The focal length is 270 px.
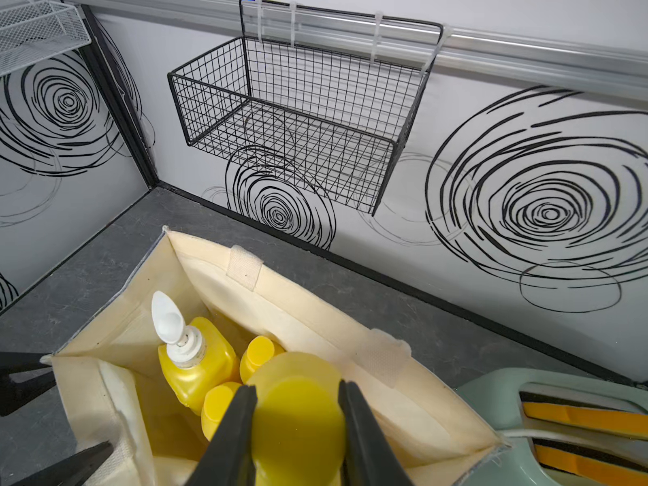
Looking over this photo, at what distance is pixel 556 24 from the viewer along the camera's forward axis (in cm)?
29.0

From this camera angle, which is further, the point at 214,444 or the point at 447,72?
the point at 447,72

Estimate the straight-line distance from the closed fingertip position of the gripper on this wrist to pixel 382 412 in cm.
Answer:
19.6

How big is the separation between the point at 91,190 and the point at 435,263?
2.733 feet

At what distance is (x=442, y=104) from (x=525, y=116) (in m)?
0.094

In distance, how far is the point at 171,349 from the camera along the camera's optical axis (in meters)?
0.248

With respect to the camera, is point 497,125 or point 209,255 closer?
point 209,255

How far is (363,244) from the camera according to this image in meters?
0.625

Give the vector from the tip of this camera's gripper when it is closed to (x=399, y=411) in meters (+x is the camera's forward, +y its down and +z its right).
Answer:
(0.151, 0.087, 0.074)

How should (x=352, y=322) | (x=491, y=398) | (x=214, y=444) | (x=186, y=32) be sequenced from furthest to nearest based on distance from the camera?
(x=186, y=32), (x=491, y=398), (x=352, y=322), (x=214, y=444)

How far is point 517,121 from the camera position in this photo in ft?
1.200

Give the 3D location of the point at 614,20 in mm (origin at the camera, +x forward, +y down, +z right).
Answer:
(277, -188, 262)

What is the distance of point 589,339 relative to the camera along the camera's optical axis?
534 mm

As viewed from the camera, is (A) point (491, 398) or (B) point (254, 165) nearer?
(A) point (491, 398)

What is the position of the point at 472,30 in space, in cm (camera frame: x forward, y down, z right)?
(30.6, -21.0, 15.5)

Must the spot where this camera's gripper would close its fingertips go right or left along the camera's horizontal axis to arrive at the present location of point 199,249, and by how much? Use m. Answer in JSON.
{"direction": "left", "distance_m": 0.130}

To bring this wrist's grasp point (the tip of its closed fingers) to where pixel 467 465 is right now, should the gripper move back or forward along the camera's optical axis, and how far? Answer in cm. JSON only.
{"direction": "forward", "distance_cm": 10.6}

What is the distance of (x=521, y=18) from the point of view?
295mm

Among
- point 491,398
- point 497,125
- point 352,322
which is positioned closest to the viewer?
point 352,322

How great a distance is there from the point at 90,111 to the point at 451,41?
0.740 m

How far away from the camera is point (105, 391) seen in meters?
0.227

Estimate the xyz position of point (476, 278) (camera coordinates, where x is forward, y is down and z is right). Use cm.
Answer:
(55.4, 6.2, 28.6)

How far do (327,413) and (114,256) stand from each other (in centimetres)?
71.2

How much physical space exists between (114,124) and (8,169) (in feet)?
0.781

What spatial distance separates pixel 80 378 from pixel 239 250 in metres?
0.174

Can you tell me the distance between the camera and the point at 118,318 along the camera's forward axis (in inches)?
9.70

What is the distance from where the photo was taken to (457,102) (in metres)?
0.376
